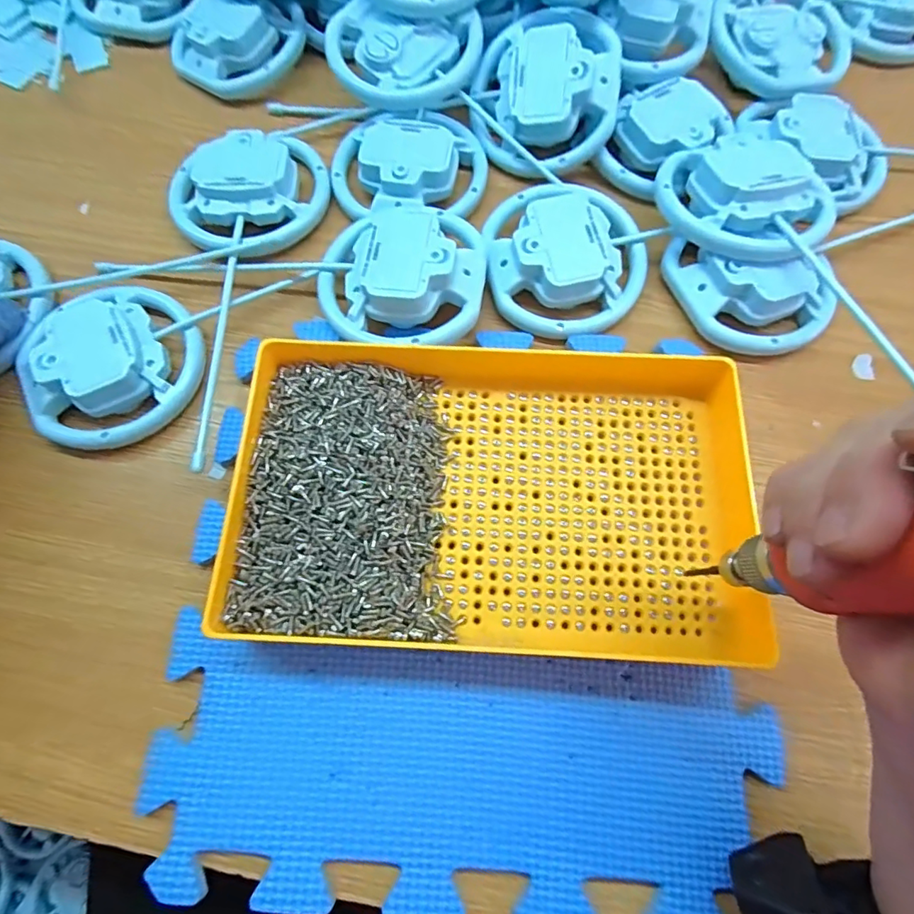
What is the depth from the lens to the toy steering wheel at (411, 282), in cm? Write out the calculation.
Edges: (317, 278), (486, 278)
Actual size parallel to the image plane ≈ 10.2 cm
Size in pixels = 486 - 317 = 169 px
Focal length ≈ 520 px
Distance from the camera = focal length · actual size / size in pixels = 520 · 10.2 / 169 = 31.4 cm
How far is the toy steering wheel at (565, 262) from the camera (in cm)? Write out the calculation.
Edges: (487, 261), (648, 261)
Actual size parallel to the image plane ≈ 10.0 cm
Size in pixels = 648 - 487 = 161 px
Distance from the camera = focal length · actual size / size in pixels = 520 · 10.0 / 161 = 32.3 cm
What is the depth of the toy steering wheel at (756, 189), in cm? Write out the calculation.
Edges: (654, 198), (833, 198)
Actual size parallel to the image plane ≈ 10.8 cm
Size in pixels = 833 - 654 = 179 px
Distance from the camera = focal length · actual size / size in pixels = 520 · 10.8 / 179 = 31.4 cm
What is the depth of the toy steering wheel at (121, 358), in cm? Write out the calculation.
Edges: (15, 365), (205, 365)
Actual size parallel to the image plane ≈ 11.0 cm
Size in pixels = 205 - 15 = 190 px
Distance from the camera = focal length · actual size / size in pixels = 520 · 11.0 / 190 = 30.1 cm
